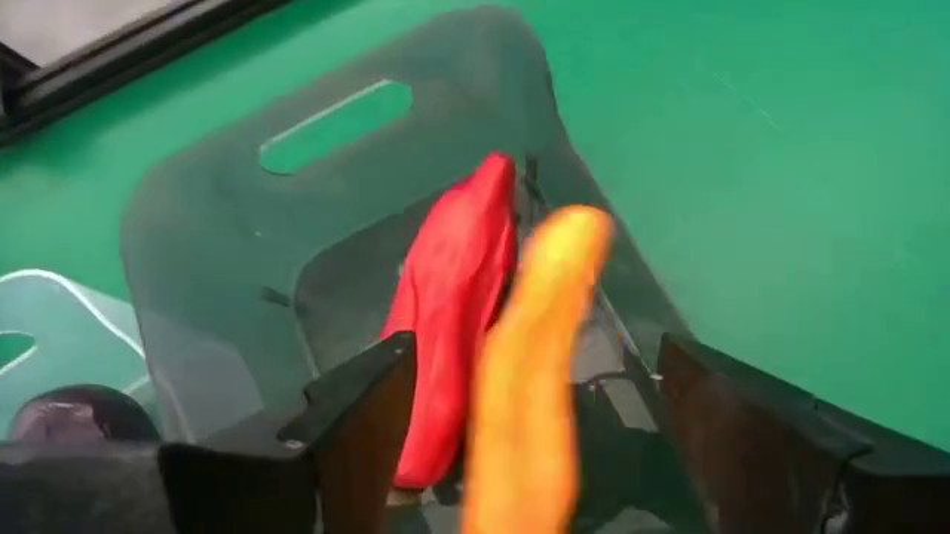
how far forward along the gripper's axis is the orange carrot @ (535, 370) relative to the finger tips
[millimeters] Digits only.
20
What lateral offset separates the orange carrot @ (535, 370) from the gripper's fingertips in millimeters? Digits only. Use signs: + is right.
5
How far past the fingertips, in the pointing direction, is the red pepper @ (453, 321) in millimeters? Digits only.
36
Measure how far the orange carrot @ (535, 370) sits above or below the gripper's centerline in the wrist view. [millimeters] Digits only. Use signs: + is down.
16
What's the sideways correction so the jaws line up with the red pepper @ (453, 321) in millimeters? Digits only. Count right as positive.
-18
